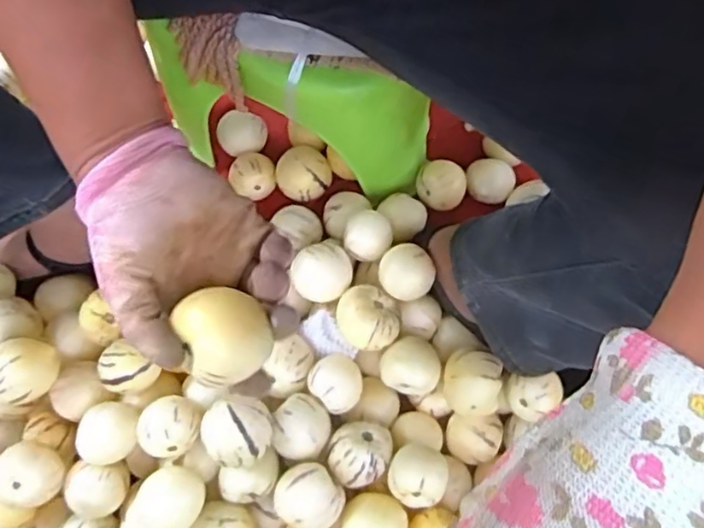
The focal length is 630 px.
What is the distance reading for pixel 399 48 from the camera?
1.189 ft

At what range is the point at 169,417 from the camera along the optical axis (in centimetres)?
50.4

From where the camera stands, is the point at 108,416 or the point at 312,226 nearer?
the point at 108,416

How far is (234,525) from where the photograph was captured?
51.8cm

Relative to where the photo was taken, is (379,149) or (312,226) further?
(312,226)

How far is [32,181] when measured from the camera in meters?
0.511

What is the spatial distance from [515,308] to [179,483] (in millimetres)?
296

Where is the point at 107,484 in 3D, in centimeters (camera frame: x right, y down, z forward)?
(-19.0, 17.2, 52.1)

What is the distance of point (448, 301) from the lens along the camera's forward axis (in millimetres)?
573

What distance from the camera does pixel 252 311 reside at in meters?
0.353

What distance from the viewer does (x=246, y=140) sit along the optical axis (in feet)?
2.147

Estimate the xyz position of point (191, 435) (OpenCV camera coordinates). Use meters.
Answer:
(-0.124, 0.132, 0.511)

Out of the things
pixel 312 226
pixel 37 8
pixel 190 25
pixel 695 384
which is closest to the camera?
pixel 695 384

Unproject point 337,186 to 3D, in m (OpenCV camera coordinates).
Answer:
(-0.014, -0.081, 0.651)

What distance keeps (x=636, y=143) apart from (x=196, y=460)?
43.2 cm

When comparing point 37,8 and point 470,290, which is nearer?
point 37,8

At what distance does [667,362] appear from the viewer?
14.3 cm

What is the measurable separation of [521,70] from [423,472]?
0.334 metres

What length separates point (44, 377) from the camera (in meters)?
0.521

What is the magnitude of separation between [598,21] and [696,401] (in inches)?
8.62

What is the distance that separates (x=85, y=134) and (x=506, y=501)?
299 mm

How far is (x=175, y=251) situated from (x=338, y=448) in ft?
0.790

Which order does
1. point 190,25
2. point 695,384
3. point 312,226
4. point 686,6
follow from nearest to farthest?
point 695,384 < point 686,6 < point 190,25 < point 312,226
